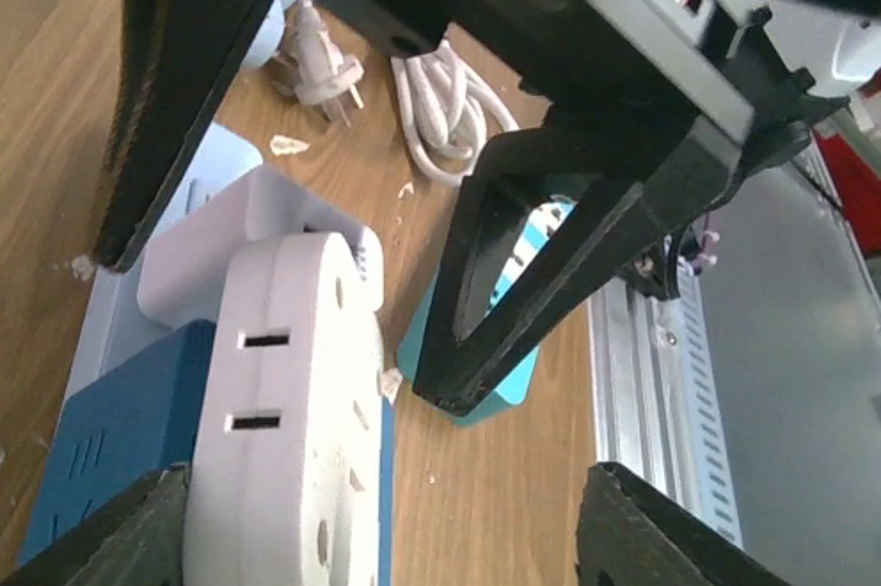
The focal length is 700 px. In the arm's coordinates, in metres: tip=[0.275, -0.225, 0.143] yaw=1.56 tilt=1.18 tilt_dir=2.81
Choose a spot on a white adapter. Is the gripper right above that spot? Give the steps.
White adapter: pixel (283, 510)
Where the gripper would land: (334, 531)
Gap right in the image ≈ -0.015 m
Gap up in the image ≈ -0.002 m
Image right, in the arm's axes = (cos(yaw), sin(yaw)) = (cos(1.56), sin(1.56)) = (0.011, 1.000)
Image up, in the arm's axes = (-sin(yaw), cos(yaw)) = (-1.000, 0.011)
Move = gap right × image right + gap up × image up = -0.015 × (0.011, 1.000) + (-0.002) × (-1.000, 0.011) = (0.002, -0.015) m
Target = tip + move = (0.275, -0.225) + (0.002, -0.015) = (0.277, -0.240) m
Distance to move = √(0.002² + (-0.015)²) = 0.015 m
Lined up (within 0.02 m)? 0.015 < 0.02, so yes
